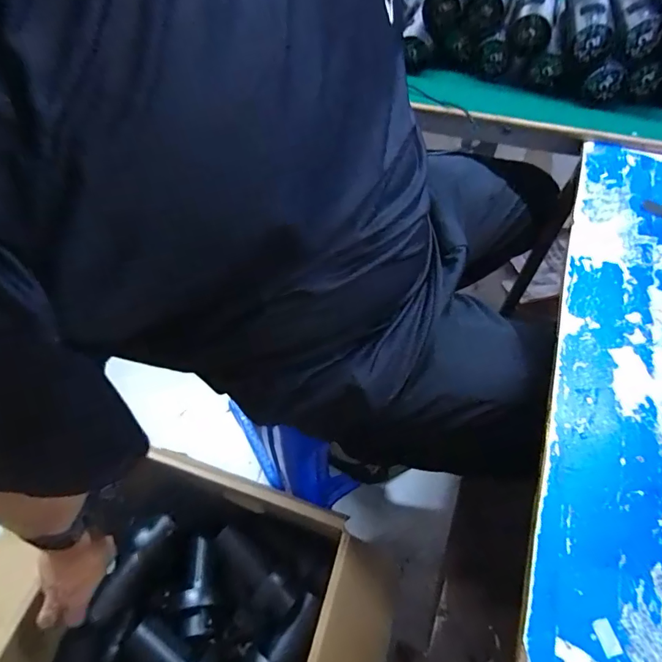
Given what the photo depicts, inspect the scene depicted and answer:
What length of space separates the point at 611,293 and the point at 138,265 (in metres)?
0.439

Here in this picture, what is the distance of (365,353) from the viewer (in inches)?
15.79

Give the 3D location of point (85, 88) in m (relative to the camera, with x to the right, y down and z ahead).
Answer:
(-0.091, -0.091, 0.161)

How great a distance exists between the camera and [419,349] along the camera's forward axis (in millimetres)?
417

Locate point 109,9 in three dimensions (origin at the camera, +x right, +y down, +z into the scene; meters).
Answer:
(-0.079, -0.116, 0.154)

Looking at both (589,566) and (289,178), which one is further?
(589,566)

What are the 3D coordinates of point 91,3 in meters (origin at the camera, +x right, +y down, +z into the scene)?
(-0.084, -0.116, 0.151)

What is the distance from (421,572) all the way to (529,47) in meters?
0.953

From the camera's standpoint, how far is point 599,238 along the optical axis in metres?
0.471

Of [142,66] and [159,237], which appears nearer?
[142,66]

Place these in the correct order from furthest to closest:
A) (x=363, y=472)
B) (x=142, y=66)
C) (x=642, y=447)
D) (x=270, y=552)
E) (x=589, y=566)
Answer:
(x=363, y=472) > (x=270, y=552) > (x=642, y=447) > (x=589, y=566) > (x=142, y=66)

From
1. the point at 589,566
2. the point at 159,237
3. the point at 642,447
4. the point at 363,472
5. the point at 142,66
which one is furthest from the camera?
the point at 363,472

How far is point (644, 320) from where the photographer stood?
0.413 meters

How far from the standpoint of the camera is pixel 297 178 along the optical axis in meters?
0.249

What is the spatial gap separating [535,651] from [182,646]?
60.4cm

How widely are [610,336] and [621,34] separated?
43.4 cm

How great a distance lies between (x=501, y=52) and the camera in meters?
0.585

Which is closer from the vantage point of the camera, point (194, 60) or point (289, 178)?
point (194, 60)

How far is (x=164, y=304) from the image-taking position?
0.975ft

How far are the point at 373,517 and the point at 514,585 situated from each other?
41.0 centimetres

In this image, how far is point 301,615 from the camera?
0.718 m

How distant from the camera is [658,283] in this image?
43.3 cm

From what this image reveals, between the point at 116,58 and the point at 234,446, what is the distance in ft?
3.339
